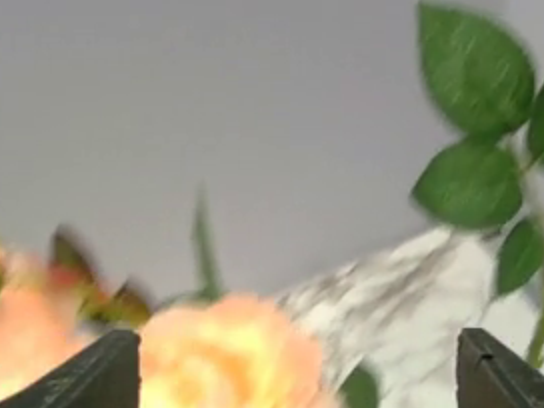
how far away is the spot at (35,393) from the camera in this shot
Use cm. Answer in JSON.
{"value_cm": 11.0}
Say how much deeper the spot at (81,147) sits than the spot at (171,351). Use cm. Answer in JSON.
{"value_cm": 34.1}
In terms of depth, which comes first from the camera: the spot at (407,361) or the spot at (487,149)? Answer in JSON.
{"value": "spot at (487,149)"}
Using depth, how far is the spot at (487,149) from the spot at (35,393) (cm)? Answer in JSON.
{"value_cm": 18.3}
